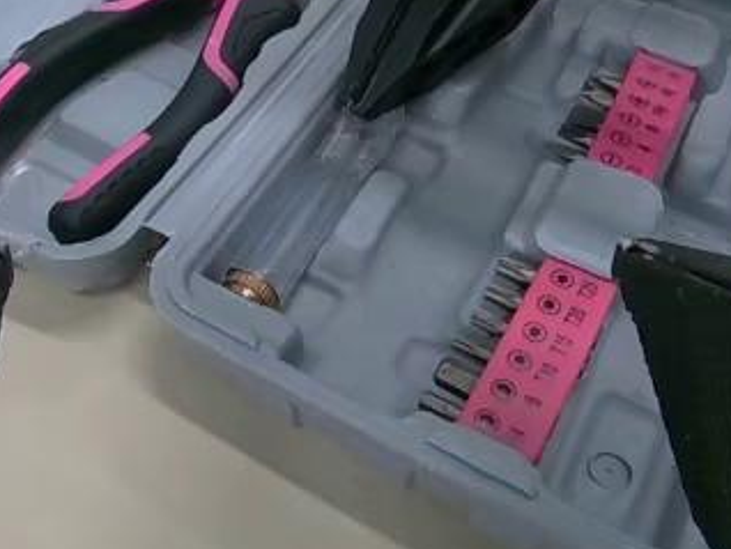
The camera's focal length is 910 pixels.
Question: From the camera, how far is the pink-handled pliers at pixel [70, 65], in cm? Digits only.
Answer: 23.1

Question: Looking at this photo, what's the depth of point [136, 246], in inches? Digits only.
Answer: 8.0

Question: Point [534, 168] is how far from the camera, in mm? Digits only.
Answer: 229

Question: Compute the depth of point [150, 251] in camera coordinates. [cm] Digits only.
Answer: 20.9

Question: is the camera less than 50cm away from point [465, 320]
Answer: Yes

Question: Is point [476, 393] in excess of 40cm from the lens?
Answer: No

